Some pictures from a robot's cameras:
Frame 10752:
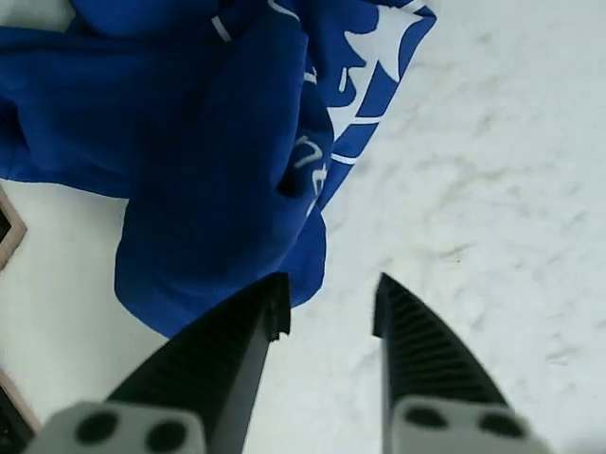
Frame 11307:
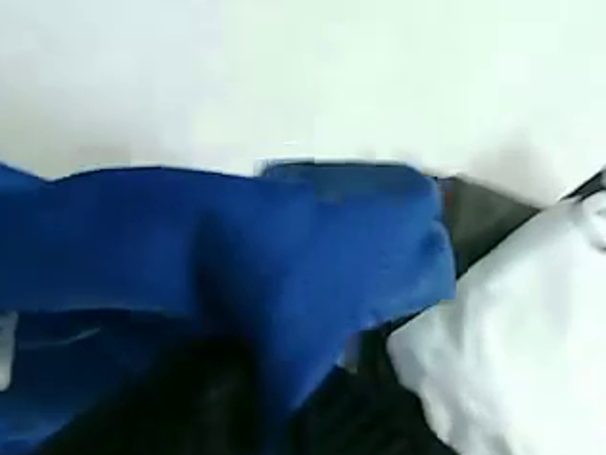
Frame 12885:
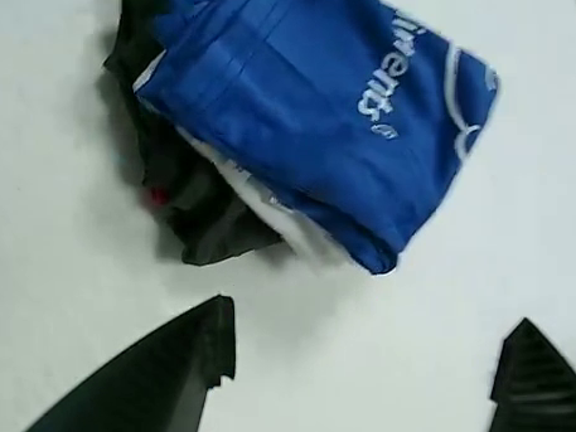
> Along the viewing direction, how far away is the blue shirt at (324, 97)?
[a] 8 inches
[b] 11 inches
[b] 11 inches
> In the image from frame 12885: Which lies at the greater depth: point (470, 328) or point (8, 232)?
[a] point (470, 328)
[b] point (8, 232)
[a] point (470, 328)
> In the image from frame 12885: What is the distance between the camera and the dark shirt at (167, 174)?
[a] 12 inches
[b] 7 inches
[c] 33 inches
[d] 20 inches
[a] 12 inches
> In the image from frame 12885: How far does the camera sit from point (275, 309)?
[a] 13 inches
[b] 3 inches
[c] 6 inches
[a] 13 inches
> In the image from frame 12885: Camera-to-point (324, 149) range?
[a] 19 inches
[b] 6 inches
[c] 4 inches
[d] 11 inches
[d] 11 inches
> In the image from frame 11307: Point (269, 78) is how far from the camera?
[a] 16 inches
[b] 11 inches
[a] 16 inches
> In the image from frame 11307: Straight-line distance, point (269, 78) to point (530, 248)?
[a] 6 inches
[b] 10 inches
[a] 6 inches
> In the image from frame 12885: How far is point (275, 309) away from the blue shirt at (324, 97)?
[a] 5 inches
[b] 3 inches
[a] 5 inches
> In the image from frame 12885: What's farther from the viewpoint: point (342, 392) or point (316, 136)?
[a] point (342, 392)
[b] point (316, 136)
[a] point (342, 392)
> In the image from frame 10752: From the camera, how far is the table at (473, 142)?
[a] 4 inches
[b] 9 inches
[b] 9 inches
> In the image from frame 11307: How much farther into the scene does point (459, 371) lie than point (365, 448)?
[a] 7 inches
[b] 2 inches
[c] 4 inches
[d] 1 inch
[a] 7 inches
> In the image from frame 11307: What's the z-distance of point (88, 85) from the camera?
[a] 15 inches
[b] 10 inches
[a] 15 inches
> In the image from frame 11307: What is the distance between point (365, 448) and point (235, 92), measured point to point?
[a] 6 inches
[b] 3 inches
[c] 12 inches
[c] 12 inches
